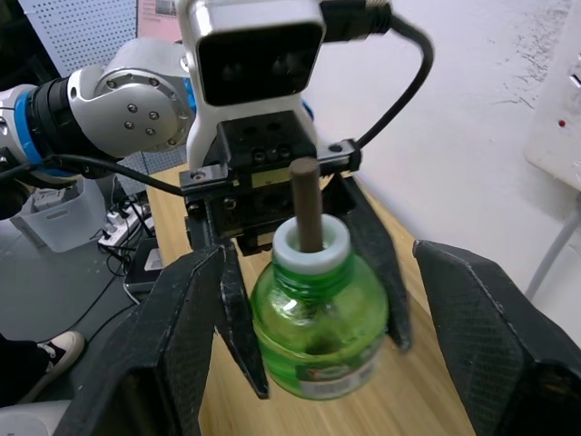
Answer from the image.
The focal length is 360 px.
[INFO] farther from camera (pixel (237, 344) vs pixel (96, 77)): pixel (96, 77)
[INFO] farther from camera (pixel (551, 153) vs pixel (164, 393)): pixel (551, 153)
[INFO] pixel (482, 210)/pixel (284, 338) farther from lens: pixel (482, 210)
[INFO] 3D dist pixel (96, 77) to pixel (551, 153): 13 inches
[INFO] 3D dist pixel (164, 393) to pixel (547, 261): 14 inches
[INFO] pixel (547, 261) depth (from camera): 12 inches
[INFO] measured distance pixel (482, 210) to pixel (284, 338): 13 inches
